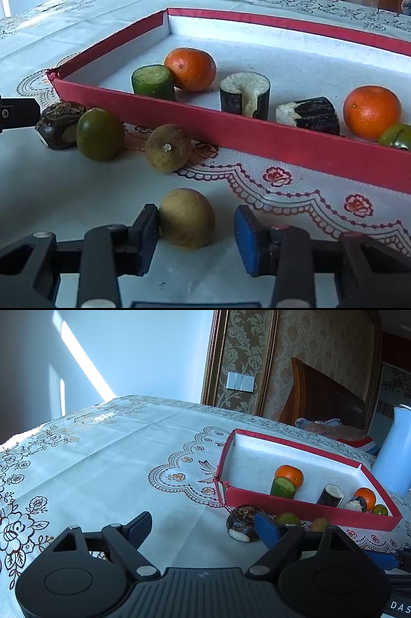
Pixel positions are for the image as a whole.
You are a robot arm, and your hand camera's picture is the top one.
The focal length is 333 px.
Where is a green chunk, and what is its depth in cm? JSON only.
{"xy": [153, 82], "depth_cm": 24.6}
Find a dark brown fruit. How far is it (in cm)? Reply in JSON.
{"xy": [59, 125], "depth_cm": 22.1}
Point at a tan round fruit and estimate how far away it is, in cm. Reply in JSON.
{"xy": [187, 217], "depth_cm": 13.1}
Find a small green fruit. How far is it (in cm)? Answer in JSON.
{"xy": [403, 138], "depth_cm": 16.8}
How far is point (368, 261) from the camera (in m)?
0.073
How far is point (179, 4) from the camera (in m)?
0.542
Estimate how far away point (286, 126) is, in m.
0.182
